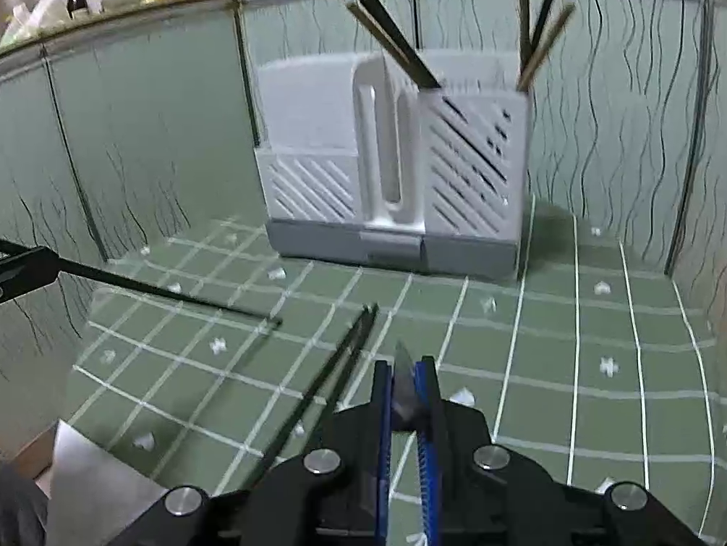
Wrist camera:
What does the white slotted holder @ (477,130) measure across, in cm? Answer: 7.9cm
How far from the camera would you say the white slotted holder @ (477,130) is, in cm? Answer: 31.4cm
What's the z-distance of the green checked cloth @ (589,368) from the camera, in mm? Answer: 287mm
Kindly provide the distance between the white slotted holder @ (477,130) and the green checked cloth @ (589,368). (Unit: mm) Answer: 190mm
